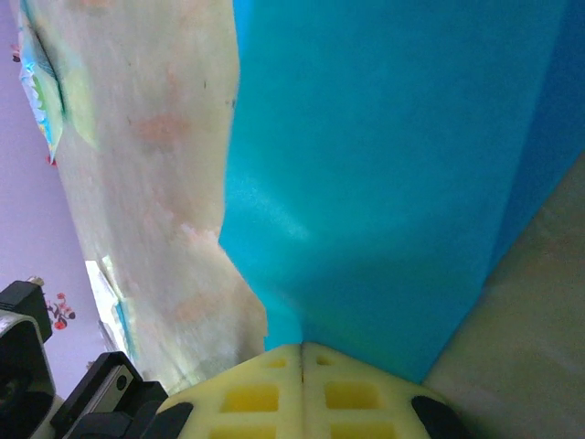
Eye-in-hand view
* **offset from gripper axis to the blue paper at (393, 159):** 0.015 meters to the right, 0.056 meters up
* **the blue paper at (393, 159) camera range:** 0.059 meters
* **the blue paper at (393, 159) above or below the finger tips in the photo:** above
